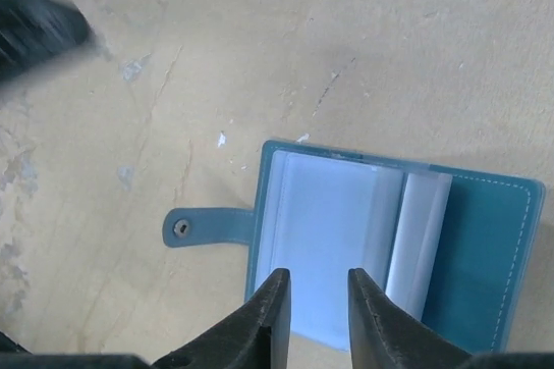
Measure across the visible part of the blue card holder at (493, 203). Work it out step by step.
Real size ~ 16.9 cm
Edge pixels: (164, 222), (523, 277)
Size in pixels = sqrt((523 - 164)**2 + (277 - 222)**2) = 363 px
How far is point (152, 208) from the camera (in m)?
0.292
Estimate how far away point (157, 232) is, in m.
0.293
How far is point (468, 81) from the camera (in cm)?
20.1
